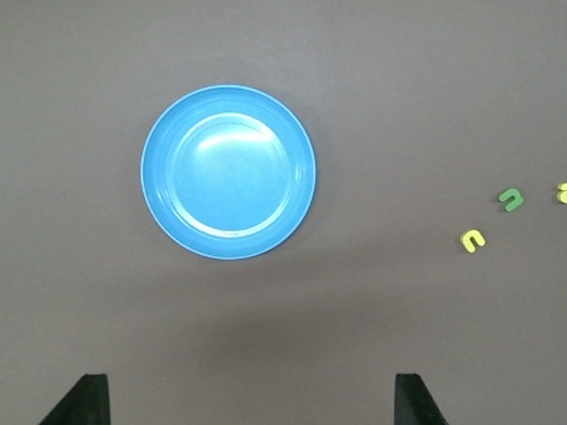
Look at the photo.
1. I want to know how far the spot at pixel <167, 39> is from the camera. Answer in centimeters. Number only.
55.1
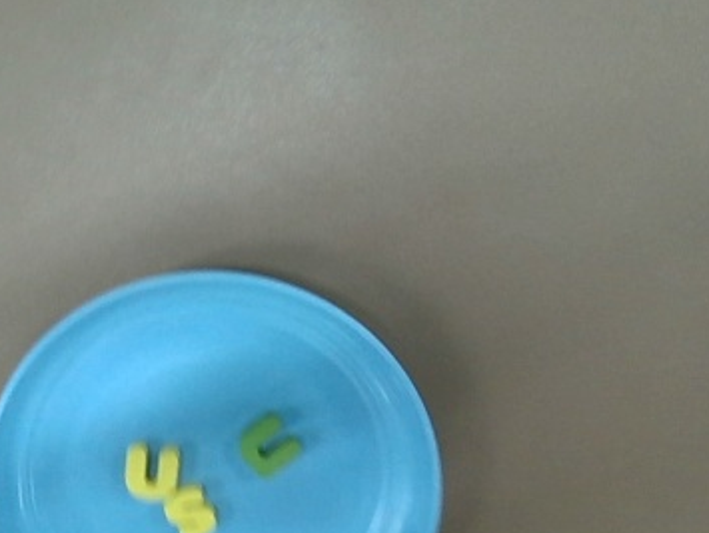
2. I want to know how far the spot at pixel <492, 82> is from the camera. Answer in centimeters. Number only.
33.9
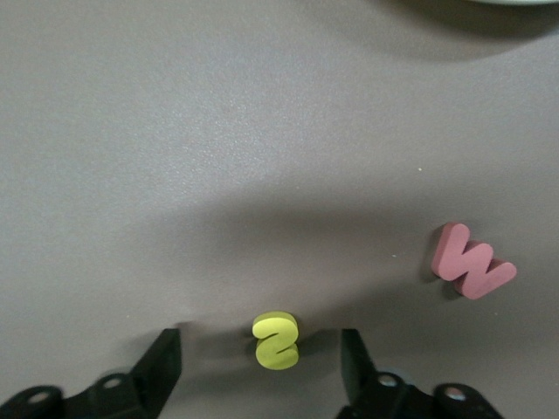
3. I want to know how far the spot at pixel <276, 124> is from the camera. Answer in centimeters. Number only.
14.8
